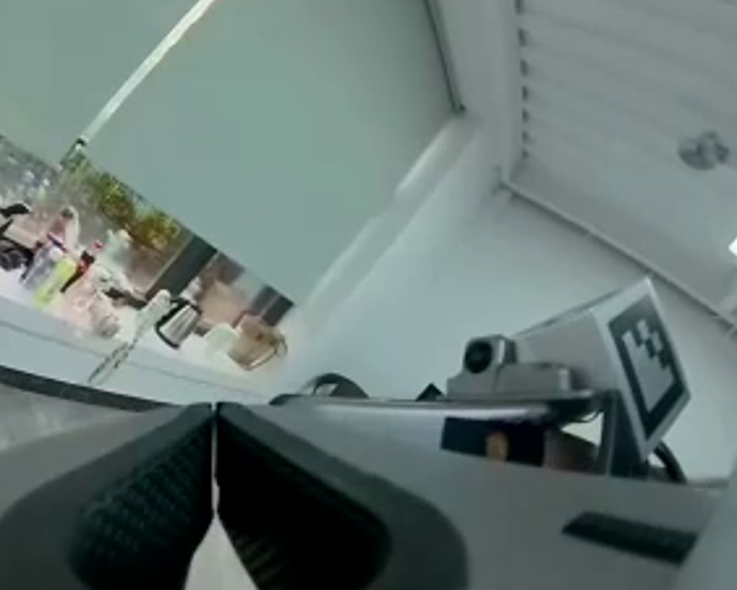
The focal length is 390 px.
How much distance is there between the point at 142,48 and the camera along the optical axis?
3.027 ft

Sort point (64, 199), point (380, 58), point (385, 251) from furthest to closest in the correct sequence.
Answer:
point (385, 251) → point (380, 58) → point (64, 199)

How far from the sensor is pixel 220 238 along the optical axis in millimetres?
1676

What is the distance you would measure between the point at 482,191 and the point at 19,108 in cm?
333.7

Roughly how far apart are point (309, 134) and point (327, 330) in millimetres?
1310

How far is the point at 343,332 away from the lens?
281.9 centimetres

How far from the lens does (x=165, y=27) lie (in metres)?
0.942

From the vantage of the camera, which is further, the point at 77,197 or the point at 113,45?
the point at 77,197

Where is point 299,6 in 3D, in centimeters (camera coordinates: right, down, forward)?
(-19.6, -112.5, 129.3)

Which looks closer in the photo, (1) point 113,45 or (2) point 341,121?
(1) point 113,45

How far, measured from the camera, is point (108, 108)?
94.7 cm

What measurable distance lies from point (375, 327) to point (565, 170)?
6.538ft

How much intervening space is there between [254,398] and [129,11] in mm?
2236

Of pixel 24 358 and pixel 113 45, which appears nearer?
pixel 113 45

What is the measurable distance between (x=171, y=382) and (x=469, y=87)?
2.590 meters

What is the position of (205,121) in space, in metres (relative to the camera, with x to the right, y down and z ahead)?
(-0.571, -0.640, 1.264)

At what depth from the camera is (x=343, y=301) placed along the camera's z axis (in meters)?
2.552

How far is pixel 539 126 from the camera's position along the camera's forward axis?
2.973 metres

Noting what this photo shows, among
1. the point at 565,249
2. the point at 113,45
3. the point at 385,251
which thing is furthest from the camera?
the point at 565,249

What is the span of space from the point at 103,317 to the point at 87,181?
0.719m

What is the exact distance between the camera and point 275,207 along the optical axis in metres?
1.843

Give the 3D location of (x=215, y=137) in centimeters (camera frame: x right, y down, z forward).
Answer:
(-55.7, -60.3, 134.1)

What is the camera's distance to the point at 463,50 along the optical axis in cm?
225.0
